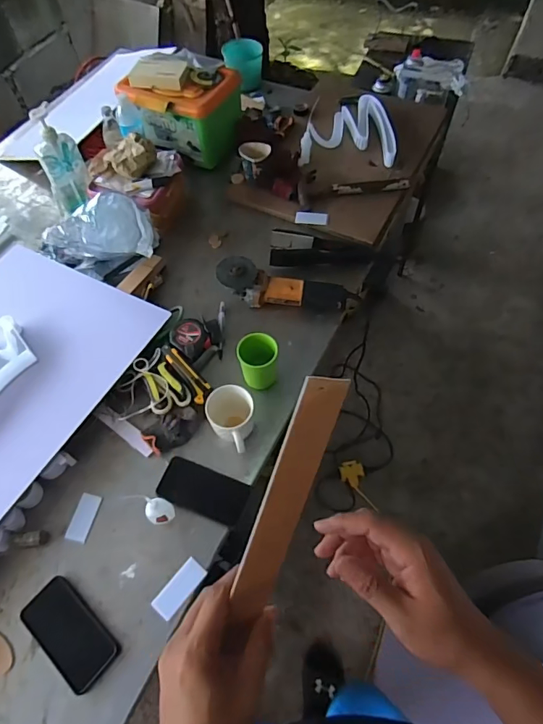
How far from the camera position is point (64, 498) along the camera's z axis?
83.0 centimetres

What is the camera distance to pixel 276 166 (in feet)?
3.829

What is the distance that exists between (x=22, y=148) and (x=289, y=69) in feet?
5.595

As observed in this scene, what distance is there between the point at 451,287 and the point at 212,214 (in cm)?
116.3

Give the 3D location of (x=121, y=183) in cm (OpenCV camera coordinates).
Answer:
(-36.1, -42.9, 107.5)

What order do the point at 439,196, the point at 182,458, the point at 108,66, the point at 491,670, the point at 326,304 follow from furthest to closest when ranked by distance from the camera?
the point at 439,196 > the point at 108,66 > the point at 326,304 > the point at 182,458 > the point at 491,670

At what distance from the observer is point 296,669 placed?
4.174 ft

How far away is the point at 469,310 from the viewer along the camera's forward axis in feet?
6.099

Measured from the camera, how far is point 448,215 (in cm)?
203.2

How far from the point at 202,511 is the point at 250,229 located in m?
0.682

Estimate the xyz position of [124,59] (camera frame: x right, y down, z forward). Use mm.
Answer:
(-486, -1000, 1467)

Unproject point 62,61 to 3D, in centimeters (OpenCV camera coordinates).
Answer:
(-100.9, -145.1, 214.1)

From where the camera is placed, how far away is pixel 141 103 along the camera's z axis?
1132mm

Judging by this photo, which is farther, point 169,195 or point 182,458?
point 169,195

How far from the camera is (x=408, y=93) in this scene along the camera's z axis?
153.7 cm

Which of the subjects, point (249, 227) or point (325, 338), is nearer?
point (325, 338)

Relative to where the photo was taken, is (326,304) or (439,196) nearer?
(326,304)

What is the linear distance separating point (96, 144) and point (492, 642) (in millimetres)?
1381

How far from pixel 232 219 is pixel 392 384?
0.916 metres

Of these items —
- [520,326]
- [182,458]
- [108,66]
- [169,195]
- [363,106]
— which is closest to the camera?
[182,458]

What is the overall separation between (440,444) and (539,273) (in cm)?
97.2

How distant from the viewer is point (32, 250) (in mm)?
1095

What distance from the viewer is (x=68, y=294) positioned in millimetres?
1001
